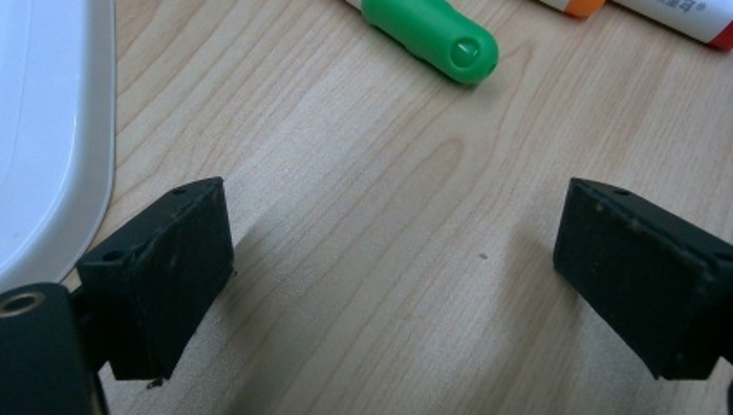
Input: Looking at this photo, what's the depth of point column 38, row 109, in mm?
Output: Its depth is about 105 mm.
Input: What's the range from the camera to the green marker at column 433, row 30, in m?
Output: Close to 0.113 m.
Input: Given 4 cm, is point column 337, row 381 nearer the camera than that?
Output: No.
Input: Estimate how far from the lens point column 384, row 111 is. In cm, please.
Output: Somewhere near 11.7 cm.
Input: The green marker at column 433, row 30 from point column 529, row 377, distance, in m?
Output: They're about 0.098 m apart.
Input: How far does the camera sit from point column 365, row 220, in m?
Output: That's 0.103 m.
